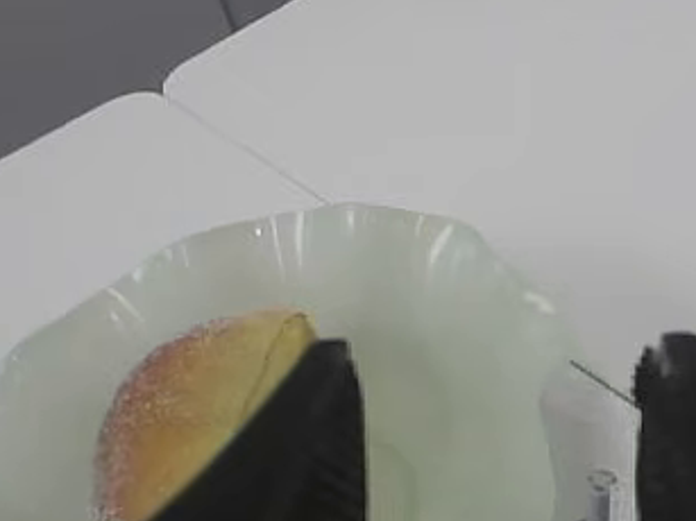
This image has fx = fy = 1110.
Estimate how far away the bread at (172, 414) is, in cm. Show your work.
Real size ≈ 8.7 cm
Opposite edges: (96, 491), (276, 311)
Size in pixels = √((276 − 96)² + (491 − 311)²) = 255 px
Depth = focal length × real size / size in pixels = 1110 × 8.7 / 255 = 37.9 cm
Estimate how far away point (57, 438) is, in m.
0.414
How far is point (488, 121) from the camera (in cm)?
58.8
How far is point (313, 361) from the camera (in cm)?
11.0
